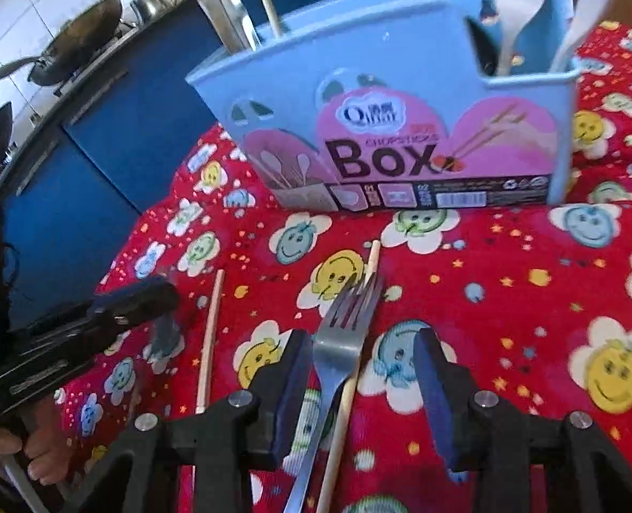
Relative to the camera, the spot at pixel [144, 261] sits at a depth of twenty-seven centimetres.
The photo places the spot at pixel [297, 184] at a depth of nineteen centimetres.
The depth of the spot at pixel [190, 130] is sixty-five centimetres.
